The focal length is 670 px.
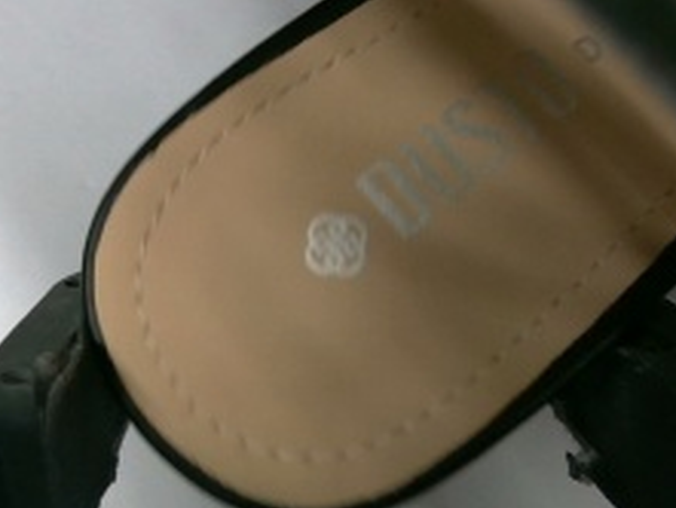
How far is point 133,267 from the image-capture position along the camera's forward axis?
7.6 centimetres

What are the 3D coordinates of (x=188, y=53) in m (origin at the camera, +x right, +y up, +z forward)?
(-0.031, 0.041, 0.133)

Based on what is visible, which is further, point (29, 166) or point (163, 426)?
point (29, 166)

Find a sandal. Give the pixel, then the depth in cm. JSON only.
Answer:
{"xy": [386, 234], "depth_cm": 7.7}

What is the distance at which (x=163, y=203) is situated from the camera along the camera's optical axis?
3.01 inches

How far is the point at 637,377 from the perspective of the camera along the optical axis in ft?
0.265

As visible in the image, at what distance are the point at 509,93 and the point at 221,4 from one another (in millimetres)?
77

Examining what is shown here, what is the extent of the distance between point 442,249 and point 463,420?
19 mm

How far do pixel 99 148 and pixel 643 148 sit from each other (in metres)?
0.098

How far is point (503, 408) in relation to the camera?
0.076 m

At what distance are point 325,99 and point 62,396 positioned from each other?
45 mm

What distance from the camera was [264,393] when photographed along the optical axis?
74 millimetres

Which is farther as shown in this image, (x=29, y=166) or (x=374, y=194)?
(x=29, y=166)

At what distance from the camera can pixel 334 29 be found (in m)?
0.079

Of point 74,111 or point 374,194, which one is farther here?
point 74,111

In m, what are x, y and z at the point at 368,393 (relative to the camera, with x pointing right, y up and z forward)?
(0.003, -0.016, 0.075)

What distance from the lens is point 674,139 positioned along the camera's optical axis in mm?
81

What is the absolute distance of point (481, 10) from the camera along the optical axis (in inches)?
3.18
